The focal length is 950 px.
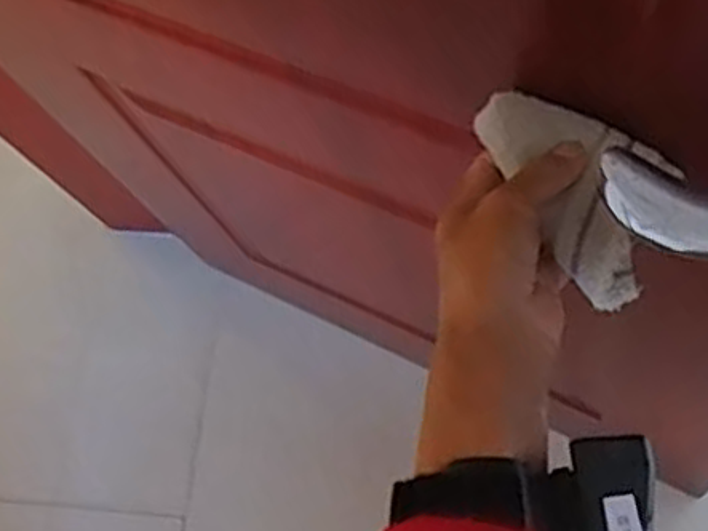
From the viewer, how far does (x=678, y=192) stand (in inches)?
15.72

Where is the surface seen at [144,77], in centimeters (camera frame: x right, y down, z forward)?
(-17.4, -15.6, 79.2)

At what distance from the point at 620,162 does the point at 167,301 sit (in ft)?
4.170

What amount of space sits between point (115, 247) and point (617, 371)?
90.1 centimetres

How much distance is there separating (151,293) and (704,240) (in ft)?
4.255

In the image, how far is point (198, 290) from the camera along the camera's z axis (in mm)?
1593

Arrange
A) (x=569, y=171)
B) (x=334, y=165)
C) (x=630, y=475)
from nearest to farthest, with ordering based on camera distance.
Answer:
(x=630, y=475) → (x=569, y=171) → (x=334, y=165)

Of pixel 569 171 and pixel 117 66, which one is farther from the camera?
pixel 117 66

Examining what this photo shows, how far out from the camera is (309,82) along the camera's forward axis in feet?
2.078

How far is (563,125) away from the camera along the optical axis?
1.541 feet

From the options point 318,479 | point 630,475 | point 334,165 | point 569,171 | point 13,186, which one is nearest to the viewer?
point 630,475

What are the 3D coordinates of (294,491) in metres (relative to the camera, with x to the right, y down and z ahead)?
(-0.094, 0.361, 1.520)

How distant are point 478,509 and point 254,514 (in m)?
1.178

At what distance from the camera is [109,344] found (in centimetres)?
157.8

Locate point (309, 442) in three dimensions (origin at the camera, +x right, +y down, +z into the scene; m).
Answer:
(-0.073, 0.288, 1.553)

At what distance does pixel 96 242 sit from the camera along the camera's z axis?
161.9 centimetres

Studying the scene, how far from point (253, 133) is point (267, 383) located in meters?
0.819

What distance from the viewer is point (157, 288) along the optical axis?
159.2cm

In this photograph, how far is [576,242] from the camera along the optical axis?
1.511 ft

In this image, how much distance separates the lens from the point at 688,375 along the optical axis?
97.0 centimetres

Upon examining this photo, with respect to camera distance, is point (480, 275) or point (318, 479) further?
point (318, 479)

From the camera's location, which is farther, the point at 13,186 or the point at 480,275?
the point at 13,186

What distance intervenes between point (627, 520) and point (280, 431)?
3.944ft
